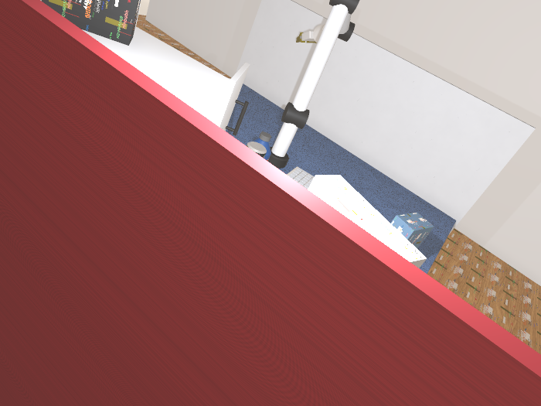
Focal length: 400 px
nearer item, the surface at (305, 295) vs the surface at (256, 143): The surface at (305, 295)
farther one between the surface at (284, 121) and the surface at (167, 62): The surface at (284, 121)
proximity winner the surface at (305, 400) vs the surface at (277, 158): The surface at (305, 400)
